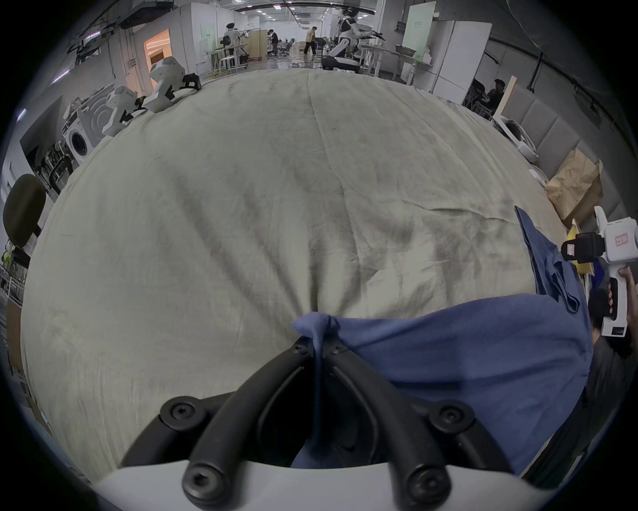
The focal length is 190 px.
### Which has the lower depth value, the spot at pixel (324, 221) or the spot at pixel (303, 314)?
The spot at pixel (303, 314).

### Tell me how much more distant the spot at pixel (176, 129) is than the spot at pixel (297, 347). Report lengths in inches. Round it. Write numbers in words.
Four inches.

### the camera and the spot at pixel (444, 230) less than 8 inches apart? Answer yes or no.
Yes.

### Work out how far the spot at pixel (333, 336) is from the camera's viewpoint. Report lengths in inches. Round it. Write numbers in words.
Four inches.

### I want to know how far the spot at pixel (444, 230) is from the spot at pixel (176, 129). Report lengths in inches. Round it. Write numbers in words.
Fifteen inches.

